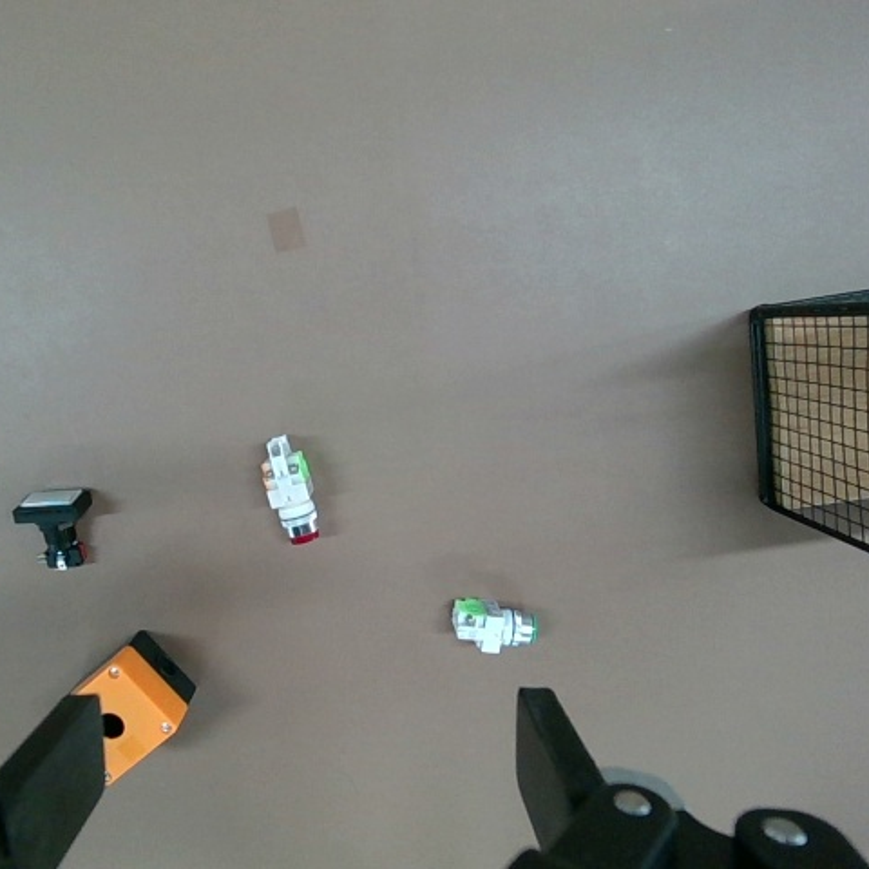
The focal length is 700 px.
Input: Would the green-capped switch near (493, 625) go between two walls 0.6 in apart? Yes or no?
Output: No
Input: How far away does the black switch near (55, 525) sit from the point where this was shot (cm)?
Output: 54.1 cm
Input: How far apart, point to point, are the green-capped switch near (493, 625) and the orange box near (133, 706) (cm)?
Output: 27.8 cm
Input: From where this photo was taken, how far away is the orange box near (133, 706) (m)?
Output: 0.519 m
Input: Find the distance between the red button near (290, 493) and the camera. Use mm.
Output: 529 mm
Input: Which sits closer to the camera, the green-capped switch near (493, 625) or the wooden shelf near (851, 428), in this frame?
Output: The wooden shelf
